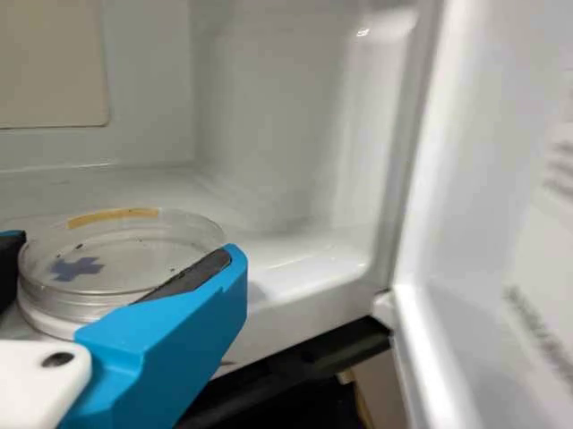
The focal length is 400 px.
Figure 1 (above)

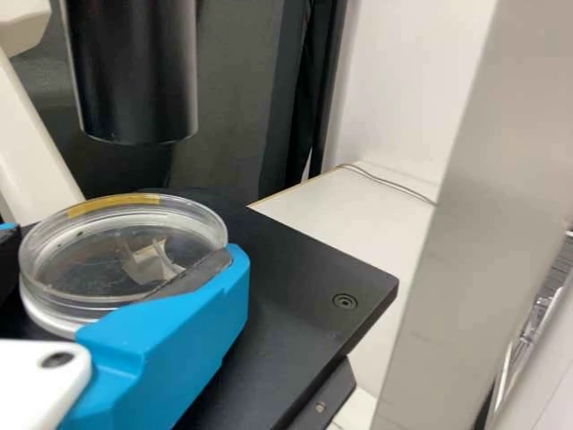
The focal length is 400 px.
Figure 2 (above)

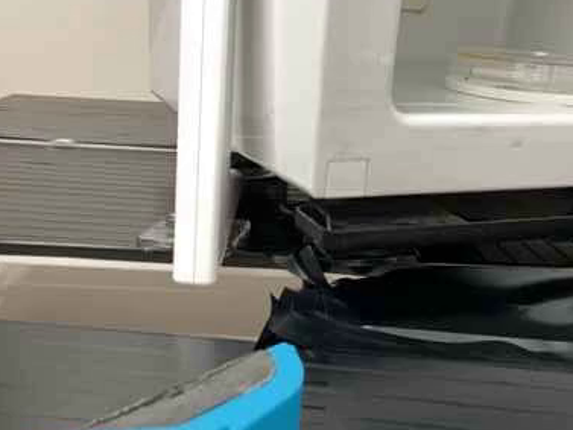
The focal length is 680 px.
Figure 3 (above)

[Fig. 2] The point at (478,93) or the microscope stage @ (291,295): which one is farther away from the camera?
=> It's the microscope stage @ (291,295).
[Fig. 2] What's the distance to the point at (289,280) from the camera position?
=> Somewhere near 20.8cm.
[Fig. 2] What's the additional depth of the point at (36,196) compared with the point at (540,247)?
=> 17.2cm farther.
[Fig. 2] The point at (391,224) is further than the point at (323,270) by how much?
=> The point at (391,224) is 41.3cm farther back.
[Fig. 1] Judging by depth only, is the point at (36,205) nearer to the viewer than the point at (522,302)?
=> No
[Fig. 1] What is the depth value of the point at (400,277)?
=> Maybe 20.1cm.
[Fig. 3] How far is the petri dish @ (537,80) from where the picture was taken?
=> It's roughly 37.5cm from the lens.
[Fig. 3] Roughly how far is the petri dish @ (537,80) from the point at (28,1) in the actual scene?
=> Just about 83.5cm.
